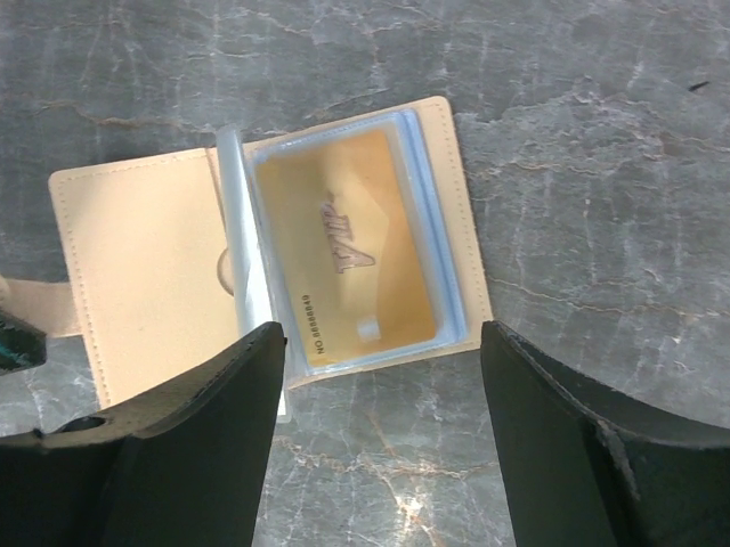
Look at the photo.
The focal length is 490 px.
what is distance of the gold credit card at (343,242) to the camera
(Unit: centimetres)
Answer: Somewhere near 20 centimetres.
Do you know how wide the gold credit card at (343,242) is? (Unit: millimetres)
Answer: Just about 55 millimetres.
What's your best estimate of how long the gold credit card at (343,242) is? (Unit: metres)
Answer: I'd guess 0.09 metres.
